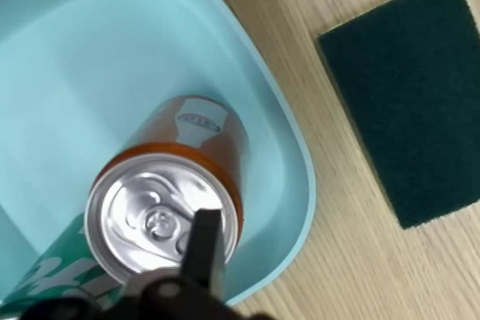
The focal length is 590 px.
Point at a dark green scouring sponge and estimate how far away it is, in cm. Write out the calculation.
Position in the image: (405, 56)
Opposite edges: (383, 4), (474, 201)
Apparent span = √((474 − 383)² + (201 − 4)²) = 217 px
Physical span ≈ 10.9 cm
Depth = focal length × physical span ÷ apparent span = 590 × 10.9 ÷ 217 = 29.6 cm
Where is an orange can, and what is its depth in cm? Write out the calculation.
Position in the image: (171, 177)
Opposite edges: (93, 184), (240, 193)
Apparent span = √((240 − 93)² + (193 − 184)²) = 147 px
Physical span ≈ 5.1 cm
Depth = focal length × physical span ÷ apparent span = 590 × 5.1 ÷ 147 = 20.5 cm
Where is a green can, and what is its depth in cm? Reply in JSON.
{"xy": [66, 275], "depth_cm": 24.5}
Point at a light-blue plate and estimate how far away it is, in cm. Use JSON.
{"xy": [106, 36], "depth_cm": 29.6}
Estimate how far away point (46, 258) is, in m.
0.27
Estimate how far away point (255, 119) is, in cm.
30.6
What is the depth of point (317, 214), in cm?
32.5
